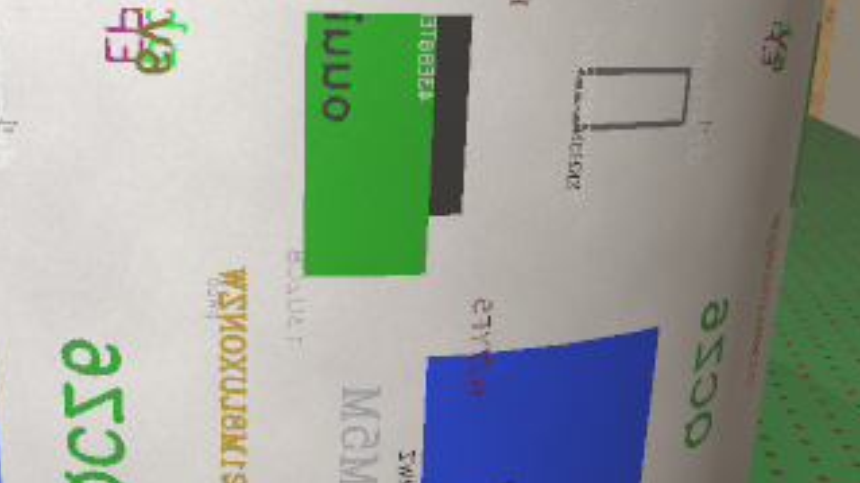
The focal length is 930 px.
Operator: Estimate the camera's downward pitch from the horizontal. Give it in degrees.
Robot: Around 13°.
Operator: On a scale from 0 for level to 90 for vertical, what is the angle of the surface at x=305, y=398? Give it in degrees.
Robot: Around 88°.
